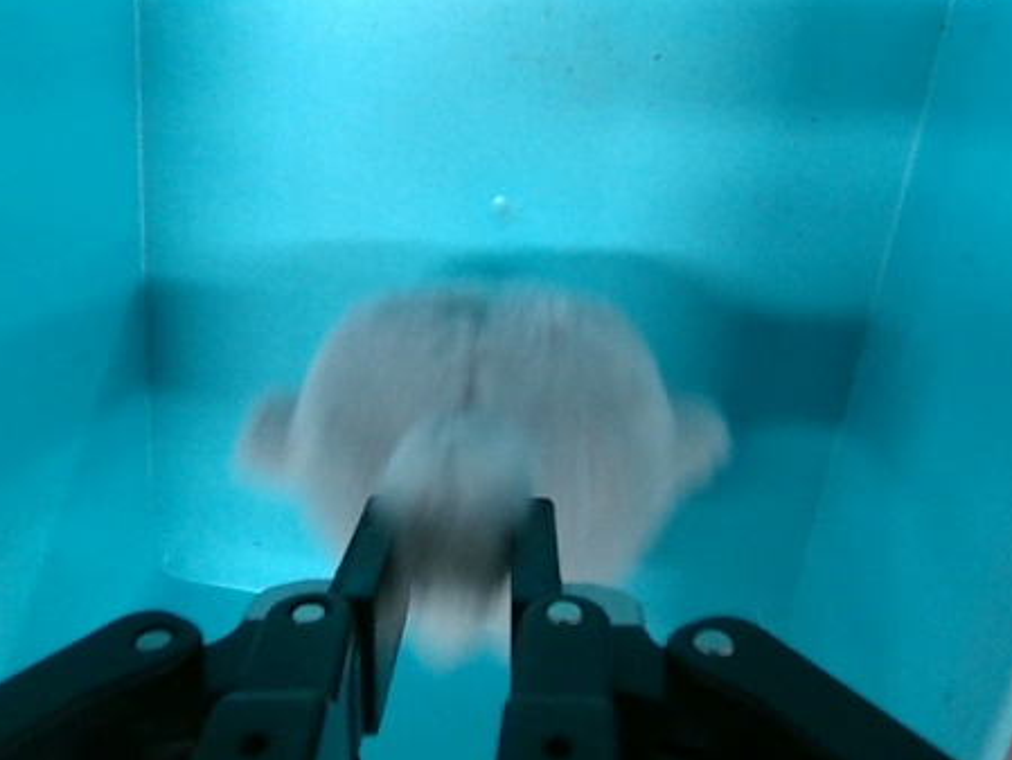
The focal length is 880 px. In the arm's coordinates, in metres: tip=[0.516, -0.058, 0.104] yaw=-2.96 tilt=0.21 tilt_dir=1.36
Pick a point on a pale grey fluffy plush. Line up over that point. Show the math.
Pale grey fluffy plush: pixel (463, 400)
Where the gripper would land: (457, 581)
Error right in the image ≈ -0.002 m
Error up in the image ≈ 0.022 m
Image right, in the arm's axes = (cos(yaw), sin(yaw)) = (cos(-2.96), sin(-2.96)) = (-0.984, -0.181)
Image up, in the arm's axes = (-sin(yaw), cos(yaw)) = (0.181, -0.984)
Move = error right × image right + error up × image up = -0.002 × (-0.984, -0.181) + 0.022 × (0.181, -0.984) = (0.006, -0.021) m
Goal = tip + move = (0.516, -0.058) + (0.006, -0.021) = (0.522, -0.079) m
Distance to move = √(0.006² + (-0.021)²) = 0.022 m
Lined up before moving (within 0.02 m)? 0.022 ≥ 0.02, so no
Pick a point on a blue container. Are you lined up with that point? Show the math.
Blue container: pixel (792, 28)
Where the gripper would land: (457, 581)
Error right in the image ≈ 0.079 m
Error up in the image ≈ 0.096 m
Image right, in the arm's axes = (cos(yaw), sin(yaw)) = (cos(-2.96), sin(-2.96)) = (-0.984, -0.181)
Image up, in the arm's axes = (-sin(yaw), cos(yaw)) = (0.181, -0.984)
Move = error right × image right + error up × image up = 0.079 × (-0.984, -0.181) + 0.096 × (0.181, -0.984) = (-0.060, -0.109) m
Goal = tip + move = (0.516, -0.058) + (-0.060, -0.109) = (0.456, -0.167) m
Distance to move = √((-0.060)² + (-0.109)²) = 0.124 m
Lined up (within 0.02 m)? 0.124 ≥ 0.02, so no
